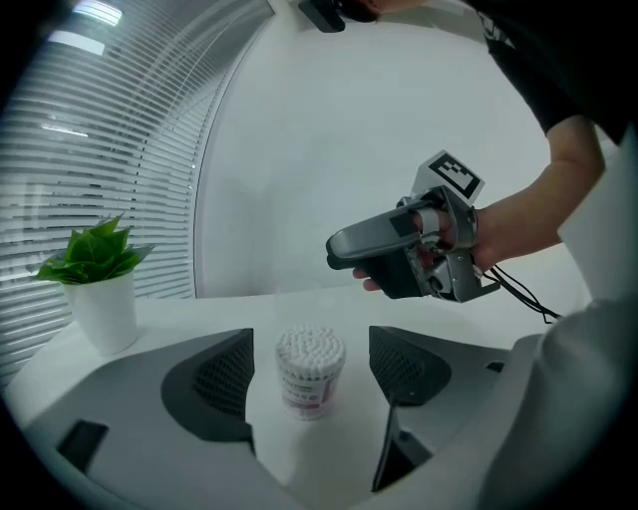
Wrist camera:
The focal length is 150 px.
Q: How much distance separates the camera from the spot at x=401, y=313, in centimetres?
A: 33.2 centimetres
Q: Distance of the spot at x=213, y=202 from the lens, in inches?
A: 17.9 inches
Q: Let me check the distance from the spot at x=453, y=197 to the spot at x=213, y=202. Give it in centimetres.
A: 62.1 centimetres
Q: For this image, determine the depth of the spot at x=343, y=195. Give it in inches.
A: 21.0 inches
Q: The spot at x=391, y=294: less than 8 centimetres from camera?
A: no
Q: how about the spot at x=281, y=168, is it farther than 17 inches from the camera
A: yes
